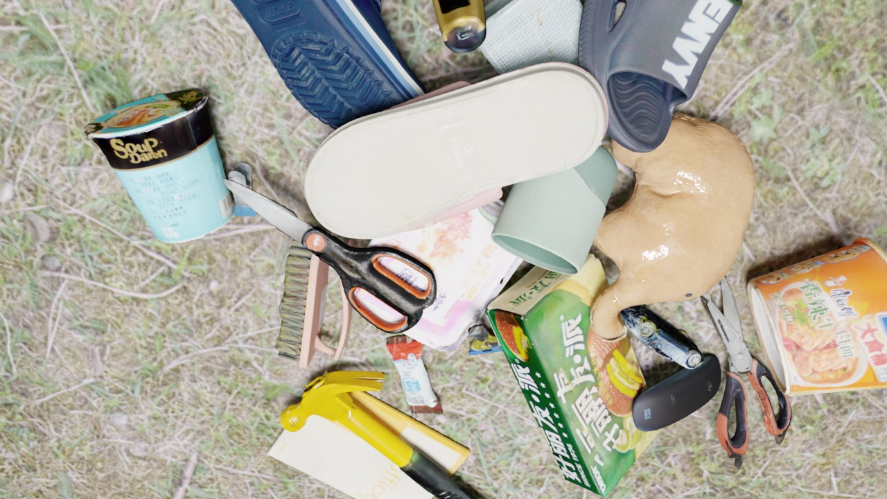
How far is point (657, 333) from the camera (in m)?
0.671
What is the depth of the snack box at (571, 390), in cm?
66.7
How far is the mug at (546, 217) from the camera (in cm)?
56.8
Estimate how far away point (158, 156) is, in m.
0.545
